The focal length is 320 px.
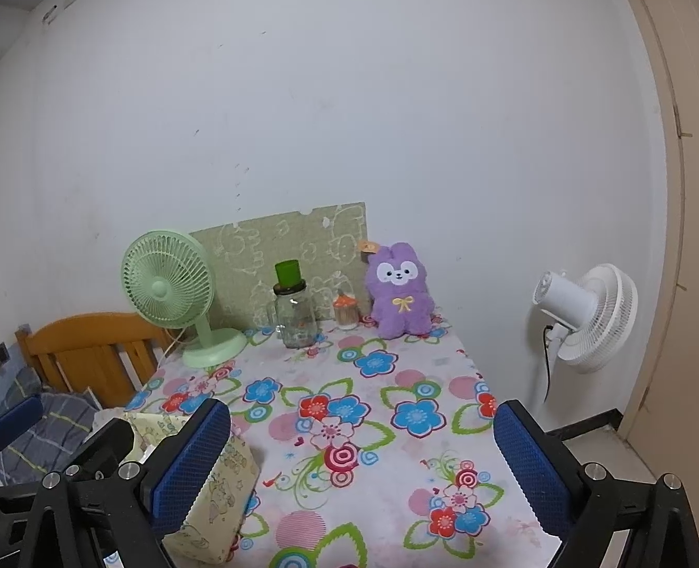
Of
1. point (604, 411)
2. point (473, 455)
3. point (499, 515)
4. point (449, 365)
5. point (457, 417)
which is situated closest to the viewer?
point (499, 515)

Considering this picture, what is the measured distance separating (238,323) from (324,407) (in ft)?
1.46

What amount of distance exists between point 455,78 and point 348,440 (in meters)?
0.80

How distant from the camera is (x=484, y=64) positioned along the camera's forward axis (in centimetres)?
61.5

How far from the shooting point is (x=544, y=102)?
63.5cm

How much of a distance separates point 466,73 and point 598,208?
21.29 inches

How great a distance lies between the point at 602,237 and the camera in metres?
0.74

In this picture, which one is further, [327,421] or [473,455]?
[327,421]

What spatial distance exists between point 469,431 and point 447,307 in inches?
18.35

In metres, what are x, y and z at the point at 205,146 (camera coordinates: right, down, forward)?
(-0.357, -0.345, 0.687)

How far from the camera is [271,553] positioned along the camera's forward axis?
243 mm

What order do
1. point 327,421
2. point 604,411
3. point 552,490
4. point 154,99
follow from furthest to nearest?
point 604,411 → point 154,99 → point 327,421 → point 552,490

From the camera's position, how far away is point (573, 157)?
679 mm

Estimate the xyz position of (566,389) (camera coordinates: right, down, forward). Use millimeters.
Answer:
(790, 370, 923)

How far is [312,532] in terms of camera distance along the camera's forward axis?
10.61 inches

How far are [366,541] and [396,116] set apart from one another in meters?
0.79

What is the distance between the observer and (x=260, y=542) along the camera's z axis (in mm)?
257

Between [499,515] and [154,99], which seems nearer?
[499,515]

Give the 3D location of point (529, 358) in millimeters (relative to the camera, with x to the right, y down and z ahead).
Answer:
(561, 224, 869)

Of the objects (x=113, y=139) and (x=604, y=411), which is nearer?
(x=113, y=139)

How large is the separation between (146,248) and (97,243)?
426 mm

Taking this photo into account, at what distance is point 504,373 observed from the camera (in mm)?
883

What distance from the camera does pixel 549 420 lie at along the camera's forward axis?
0.97 metres
